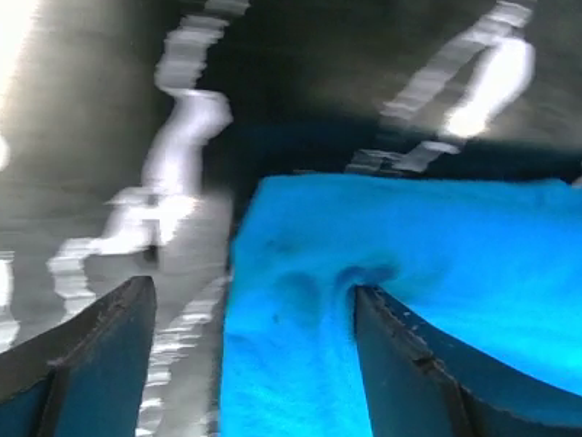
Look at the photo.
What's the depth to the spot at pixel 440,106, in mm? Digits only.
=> 140
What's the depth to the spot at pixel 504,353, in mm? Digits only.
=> 170
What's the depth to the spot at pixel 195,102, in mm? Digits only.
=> 132
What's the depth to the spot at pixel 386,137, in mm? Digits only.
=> 142
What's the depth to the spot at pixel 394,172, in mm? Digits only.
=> 148
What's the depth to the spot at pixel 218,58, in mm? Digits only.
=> 127
